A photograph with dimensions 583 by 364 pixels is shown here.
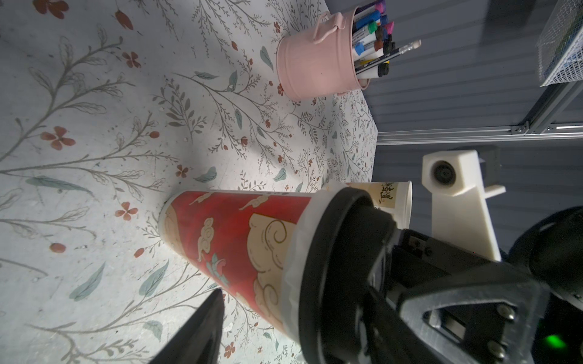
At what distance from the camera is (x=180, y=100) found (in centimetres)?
19.7

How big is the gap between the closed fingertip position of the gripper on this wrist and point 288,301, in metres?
0.010

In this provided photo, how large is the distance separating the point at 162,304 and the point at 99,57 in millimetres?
200

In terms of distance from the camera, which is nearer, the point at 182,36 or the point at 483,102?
the point at 182,36

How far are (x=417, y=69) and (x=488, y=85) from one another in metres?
0.185

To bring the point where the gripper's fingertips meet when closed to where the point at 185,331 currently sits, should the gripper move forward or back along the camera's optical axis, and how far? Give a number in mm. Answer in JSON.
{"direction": "back", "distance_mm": 26}

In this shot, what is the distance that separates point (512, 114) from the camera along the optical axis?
591mm

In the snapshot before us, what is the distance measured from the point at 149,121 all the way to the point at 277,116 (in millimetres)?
177

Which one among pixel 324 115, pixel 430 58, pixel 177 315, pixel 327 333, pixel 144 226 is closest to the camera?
pixel 327 333

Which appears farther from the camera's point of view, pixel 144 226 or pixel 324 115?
pixel 324 115

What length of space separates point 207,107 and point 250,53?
100mm

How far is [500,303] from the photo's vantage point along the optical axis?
10.7cm

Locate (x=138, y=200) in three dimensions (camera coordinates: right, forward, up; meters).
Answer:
(-0.130, 0.174, -0.015)

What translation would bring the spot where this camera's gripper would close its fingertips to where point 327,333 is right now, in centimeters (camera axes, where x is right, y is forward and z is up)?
(1.4, -1.5, -0.6)

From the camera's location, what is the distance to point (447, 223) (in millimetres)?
167

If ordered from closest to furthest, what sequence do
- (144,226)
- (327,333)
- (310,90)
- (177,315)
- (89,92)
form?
(327,333) < (89,92) < (144,226) < (177,315) < (310,90)

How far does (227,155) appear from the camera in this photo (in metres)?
0.245

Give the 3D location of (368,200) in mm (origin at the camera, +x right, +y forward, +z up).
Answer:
(40, 105, -9)

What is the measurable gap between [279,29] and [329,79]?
0.111 m

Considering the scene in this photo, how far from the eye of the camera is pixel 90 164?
0.149m

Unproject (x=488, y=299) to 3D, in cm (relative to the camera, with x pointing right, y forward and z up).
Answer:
(10.1, 10.5, -5.6)

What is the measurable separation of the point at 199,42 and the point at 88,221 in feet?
0.591

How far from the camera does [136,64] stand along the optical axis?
167 mm

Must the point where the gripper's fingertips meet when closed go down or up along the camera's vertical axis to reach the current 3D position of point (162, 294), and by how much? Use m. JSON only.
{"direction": "down", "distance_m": 0.050}

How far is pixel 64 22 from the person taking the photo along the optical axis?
0.440ft

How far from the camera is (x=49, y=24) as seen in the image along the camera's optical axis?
0.424 ft

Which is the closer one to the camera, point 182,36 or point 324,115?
point 182,36
